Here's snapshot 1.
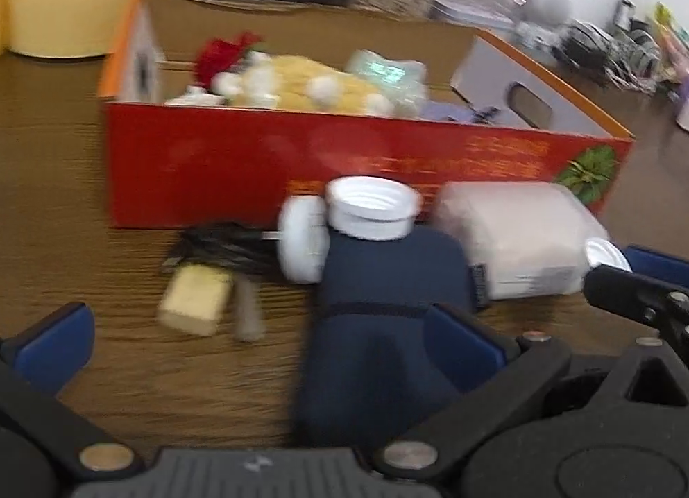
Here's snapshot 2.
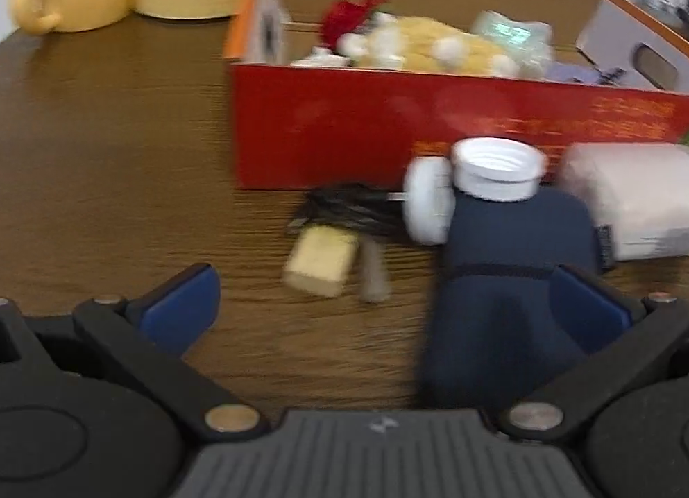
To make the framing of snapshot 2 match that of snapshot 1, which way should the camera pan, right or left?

right

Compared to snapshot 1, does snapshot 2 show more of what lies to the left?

yes

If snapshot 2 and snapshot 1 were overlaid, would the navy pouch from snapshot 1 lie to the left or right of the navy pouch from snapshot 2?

left

